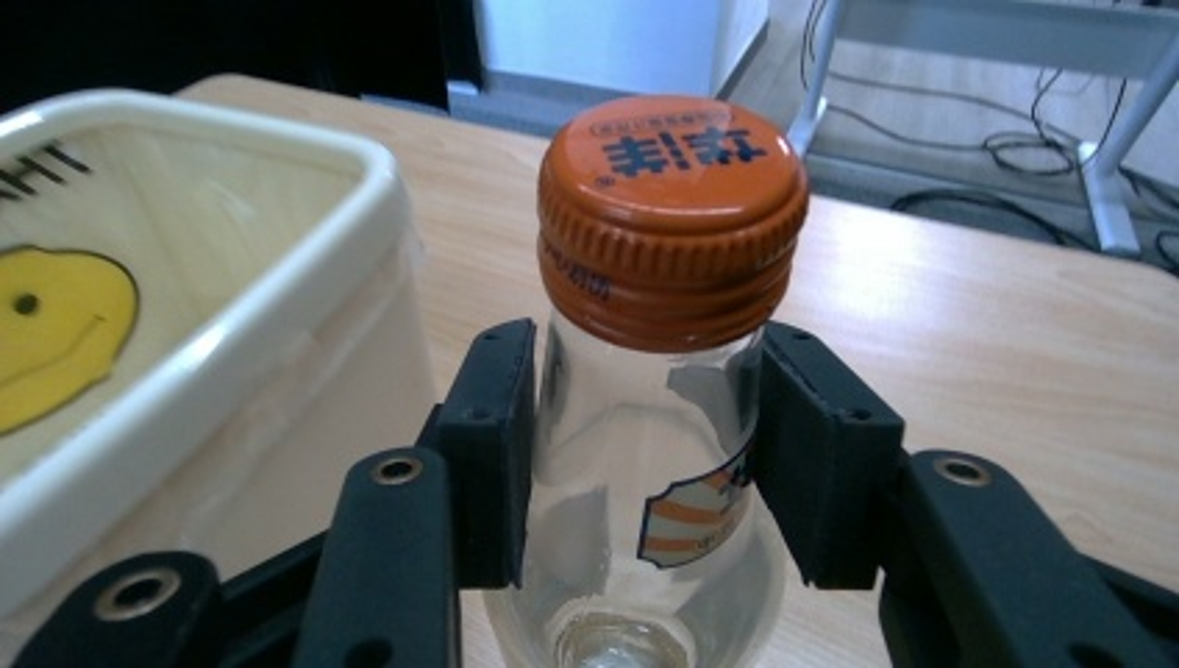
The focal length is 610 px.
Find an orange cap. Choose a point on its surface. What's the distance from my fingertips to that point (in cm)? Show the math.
Where the fingertips would meet: at (636, 368), depth ≈ 11.2 cm
Orange cap: at (674, 176), depth ≈ 6.8 cm
Forward = object depth − fingertip depth = 6.8 − 11.2 = -4.4 cm
Right of the fingertips ≈ 0.1 cm
Down from the fingertips ≈ -2.4 cm
Distance = √(forward² + right² + down²) = √((-4.4)² + 0.1² + (-2.4)²) = 5.0 cm
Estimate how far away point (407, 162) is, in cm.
46.8
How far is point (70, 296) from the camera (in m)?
0.237
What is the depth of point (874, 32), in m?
1.554
